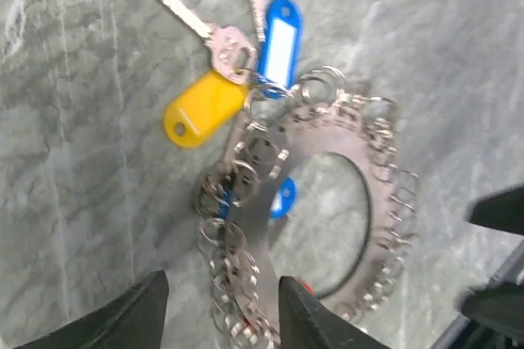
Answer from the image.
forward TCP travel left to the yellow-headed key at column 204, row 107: 3.2 inches
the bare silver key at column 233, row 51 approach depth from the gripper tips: 4.2 inches
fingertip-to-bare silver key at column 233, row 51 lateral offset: right by 0.1 inches
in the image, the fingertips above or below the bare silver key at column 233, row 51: below
